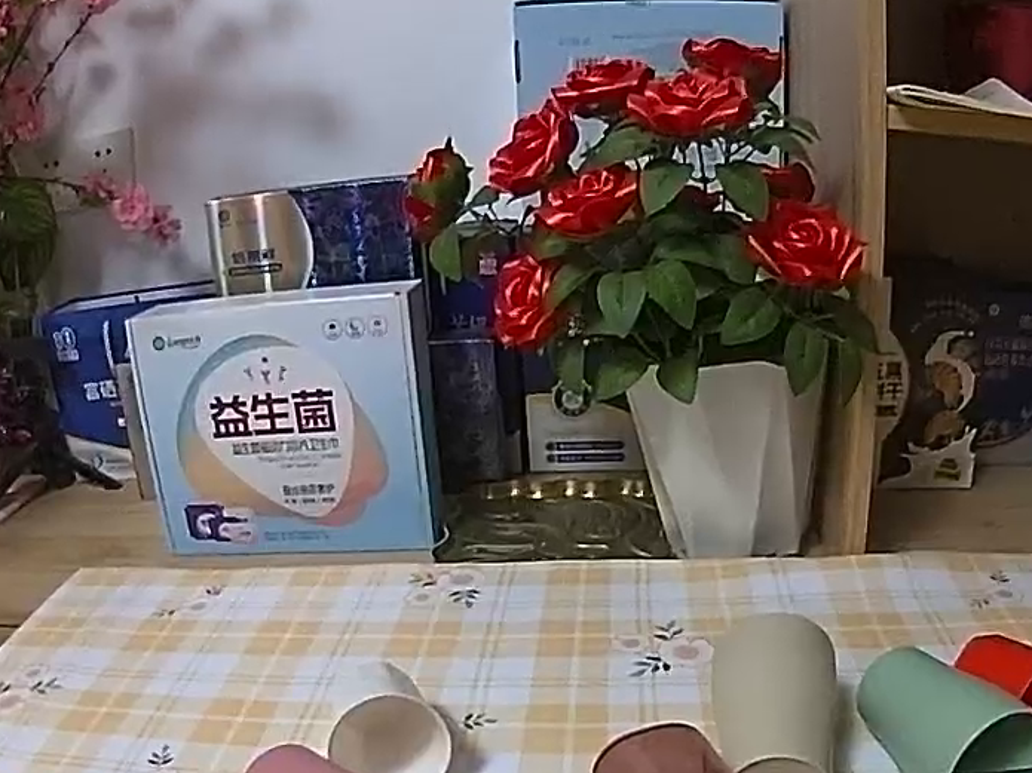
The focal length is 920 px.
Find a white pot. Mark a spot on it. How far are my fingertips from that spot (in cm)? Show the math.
Where the fingertips would meet: at (616, 761), depth ~ 13.1 cm
White pot: at (728, 466), depth ~ 71.3 cm
Forward = object depth - fingertip depth = 71.3 - 13.1 = 58.2 cm
Right of the fingertips ~ 8.6 cm
Down from the fingertips ~ -7.9 cm
Total distance = sqrt(forward**2 + right**2 + down**2) = sqrt(58.2**2 + 8.6**2 + (-7.9)**2) = 59.4 cm
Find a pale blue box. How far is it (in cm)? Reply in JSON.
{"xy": [293, 428], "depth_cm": 77.6}
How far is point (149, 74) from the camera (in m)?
0.908
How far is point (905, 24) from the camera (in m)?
0.826
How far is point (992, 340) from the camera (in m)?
0.925
